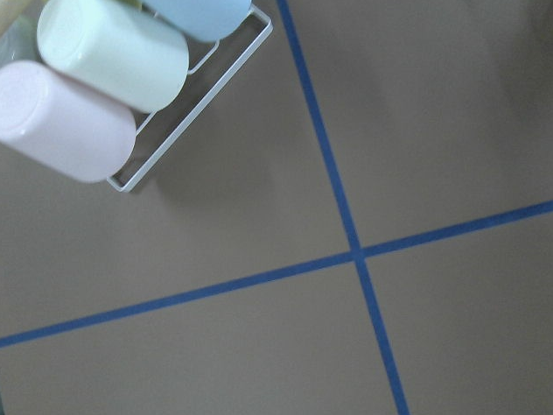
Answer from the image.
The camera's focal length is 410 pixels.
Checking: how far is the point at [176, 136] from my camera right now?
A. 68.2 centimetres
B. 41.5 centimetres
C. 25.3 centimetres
B.
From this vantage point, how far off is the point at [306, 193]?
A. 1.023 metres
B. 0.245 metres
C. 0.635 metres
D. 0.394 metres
D.
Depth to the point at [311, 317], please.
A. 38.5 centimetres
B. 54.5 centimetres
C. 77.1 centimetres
A.
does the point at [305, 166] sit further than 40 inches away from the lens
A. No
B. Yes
A.
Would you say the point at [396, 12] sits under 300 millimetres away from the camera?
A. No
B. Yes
A.
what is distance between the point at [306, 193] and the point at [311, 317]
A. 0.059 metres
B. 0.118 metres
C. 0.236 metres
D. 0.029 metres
B.
